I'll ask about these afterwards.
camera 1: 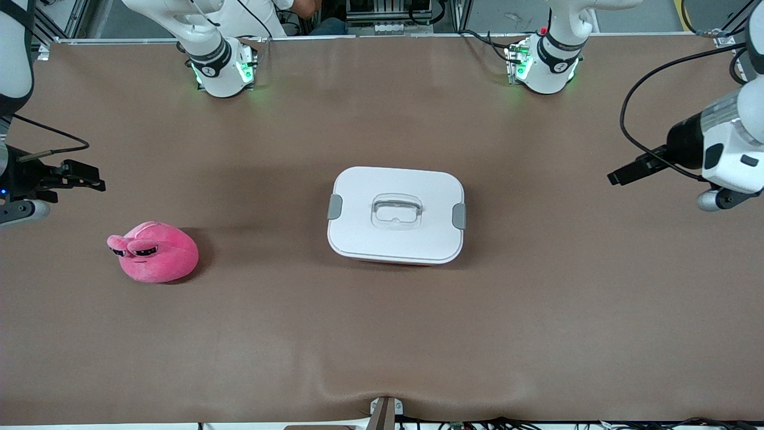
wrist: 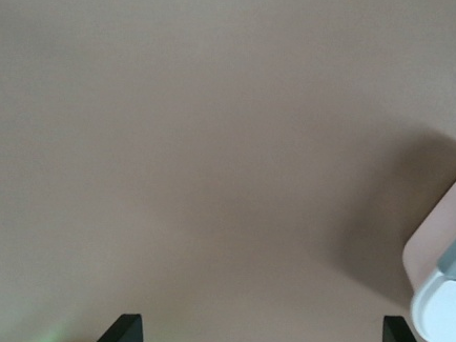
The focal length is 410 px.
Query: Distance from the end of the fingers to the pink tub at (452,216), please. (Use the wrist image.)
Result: 16.2 in
